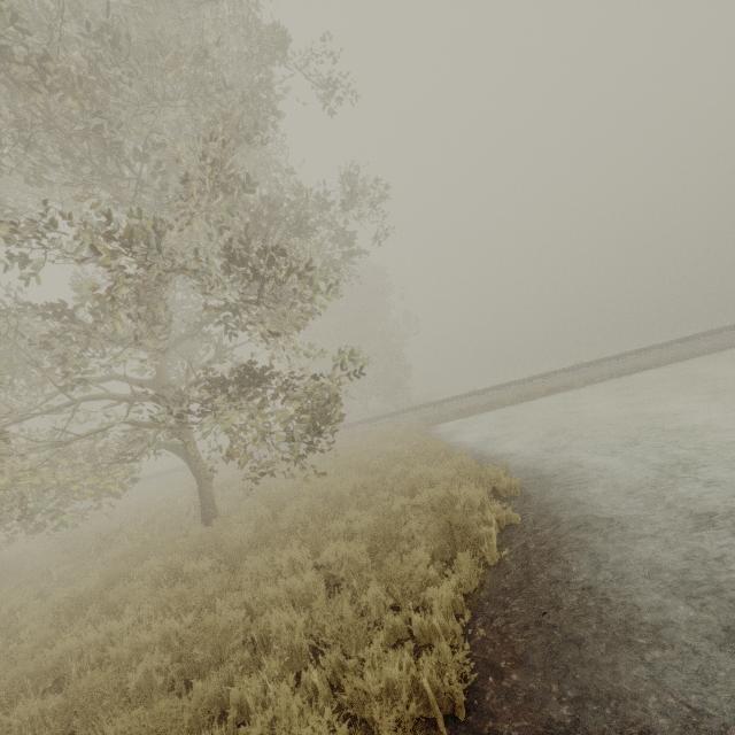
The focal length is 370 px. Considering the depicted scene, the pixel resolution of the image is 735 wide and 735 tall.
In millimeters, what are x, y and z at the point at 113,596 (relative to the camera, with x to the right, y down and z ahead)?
(-4288, 3862, 6195)

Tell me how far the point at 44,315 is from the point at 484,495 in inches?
337

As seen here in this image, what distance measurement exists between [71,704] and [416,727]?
343cm

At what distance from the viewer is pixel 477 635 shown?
386cm

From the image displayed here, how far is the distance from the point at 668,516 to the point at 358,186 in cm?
1077

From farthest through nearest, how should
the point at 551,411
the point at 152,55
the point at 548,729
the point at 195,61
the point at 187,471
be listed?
the point at 187,471, the point at 551,411, the point at 152,55, the point at 195,61, the point at 548,729

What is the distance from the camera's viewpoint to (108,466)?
9.99 meters

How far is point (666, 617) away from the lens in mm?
3525

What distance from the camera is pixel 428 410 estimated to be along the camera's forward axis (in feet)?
72.9

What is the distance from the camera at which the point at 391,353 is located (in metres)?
31.8

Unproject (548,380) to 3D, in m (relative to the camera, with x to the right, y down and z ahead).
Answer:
(10.71, 0.78, 21.75)

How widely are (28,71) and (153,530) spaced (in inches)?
375

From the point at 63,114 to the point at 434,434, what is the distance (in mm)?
15552

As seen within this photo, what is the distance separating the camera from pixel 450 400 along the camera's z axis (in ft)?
75.5

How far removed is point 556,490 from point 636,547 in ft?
7.85

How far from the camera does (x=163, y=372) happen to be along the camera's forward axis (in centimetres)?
1038

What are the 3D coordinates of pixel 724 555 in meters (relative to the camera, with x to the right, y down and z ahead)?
(4.07, 2.15, 4.20)

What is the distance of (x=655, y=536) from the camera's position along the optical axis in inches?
191

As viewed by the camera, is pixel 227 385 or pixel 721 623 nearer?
pixel 721 623

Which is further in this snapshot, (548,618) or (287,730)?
(548,618)

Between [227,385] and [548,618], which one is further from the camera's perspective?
[227,385]

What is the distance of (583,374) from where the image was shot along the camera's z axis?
21.1 meters

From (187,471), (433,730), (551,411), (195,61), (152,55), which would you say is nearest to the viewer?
(433,730)
